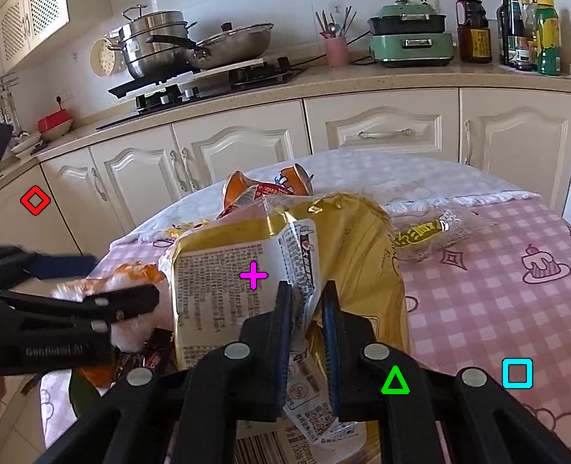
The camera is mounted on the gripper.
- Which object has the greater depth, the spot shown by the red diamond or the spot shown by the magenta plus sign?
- Farther: the spot shown by the red diamond
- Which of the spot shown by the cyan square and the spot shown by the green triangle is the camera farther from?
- Probably the spot shown by the cyan square.
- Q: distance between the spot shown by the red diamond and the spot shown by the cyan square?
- 158.1 centimetres
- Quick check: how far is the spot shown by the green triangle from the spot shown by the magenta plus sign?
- roughly 7.2 centimetres
